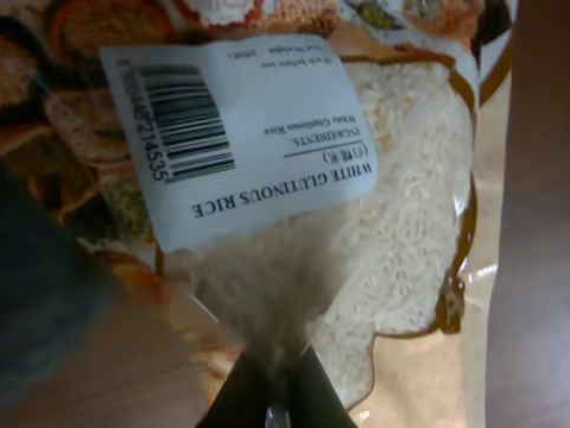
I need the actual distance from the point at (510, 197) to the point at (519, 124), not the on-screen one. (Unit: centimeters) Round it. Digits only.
5
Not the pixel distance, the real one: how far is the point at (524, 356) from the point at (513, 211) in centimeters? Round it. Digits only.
10
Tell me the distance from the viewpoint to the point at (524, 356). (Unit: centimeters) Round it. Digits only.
27
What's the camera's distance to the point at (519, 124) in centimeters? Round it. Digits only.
26
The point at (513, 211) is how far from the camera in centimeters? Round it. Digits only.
26
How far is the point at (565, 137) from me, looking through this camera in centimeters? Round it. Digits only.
25
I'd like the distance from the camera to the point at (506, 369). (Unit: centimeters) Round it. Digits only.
28
